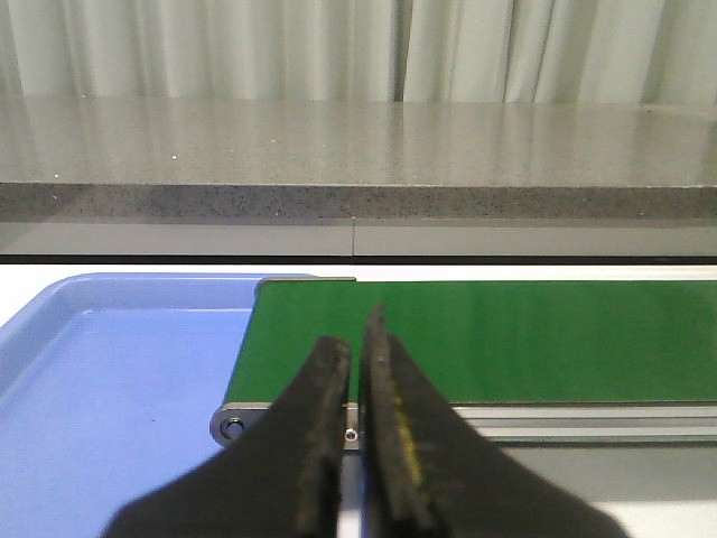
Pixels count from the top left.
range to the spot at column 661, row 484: 33.7cm
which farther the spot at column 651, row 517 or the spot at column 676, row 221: the spot at column 676, row 221
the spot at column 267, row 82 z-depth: 114.3cm
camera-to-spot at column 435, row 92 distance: 114.9cm
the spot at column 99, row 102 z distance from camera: 111.1cm
